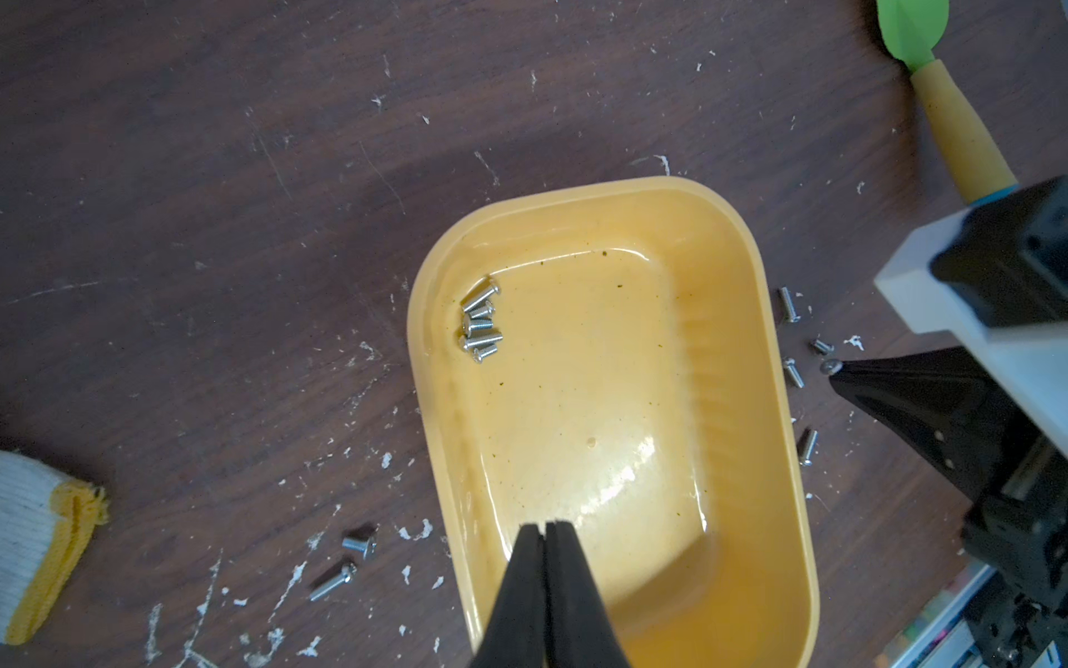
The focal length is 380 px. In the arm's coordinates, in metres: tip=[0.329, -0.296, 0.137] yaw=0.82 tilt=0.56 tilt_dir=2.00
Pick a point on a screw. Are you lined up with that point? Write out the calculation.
Screw: pixel (346, 574)
Where the gripper would land: (489, 434)
Offset right in the image: about -0.074 m
Offset up in the image: about -0.063 m
Image right, in the arm's axes = (cos(yaw), sin(yaw)) = (cos(0.82), sin(0.82)) = (0.682, 0.731)
Image up, in the arm's axes = (-sin(yaw), cos(yaw)) = (-0.731, 0.682)
Move = offset right * image right + offset up * image up = -0.074 * (0.682, 0.731) + (-0.063) * (-0.731, 0.682) = (-0.004, -0.097) m
Target = tip + move = (0.329, -0.296) + (-0.004, -0.097) = (0.325, -0.393) m
Length of the move = sqrt((-0.004)^2 + (-0.097)^2) = 0.097 m
Lined up (within 0.02 m)? 0.097 >= 0.02, so no
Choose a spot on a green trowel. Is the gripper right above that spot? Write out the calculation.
Green trowel: pixel (940, 98)
Where the gripper would land: (489, 434)
Offset right in the image: about 0.321 m
Offset up in the image: about 0.211 m
Image right, in the arm's axes = (cos(yaw), sin(yaw)) = (cos(0.82), sin(0.82)) = (0.682, 0.731)
Image up, in the arm's axes = (-sin(yaw), cos(yaw)) = (-0.731, 0.682)
Move = offset right * image right + offset up * image up = 0.321 * (0.682, 0.731) + 0.211 * (-0.731, 0.682) = (0.065, 0.379) m
Target = tip + move = (0.329, -0.296) + (0.065, 0.379) = (0.394, 0.083) m
Length of the move = sqrt(0.065^2 + 0.379^2) = 0.385 m
Lined up (within 0.02 m)? 0.385 >= 0.02, so no
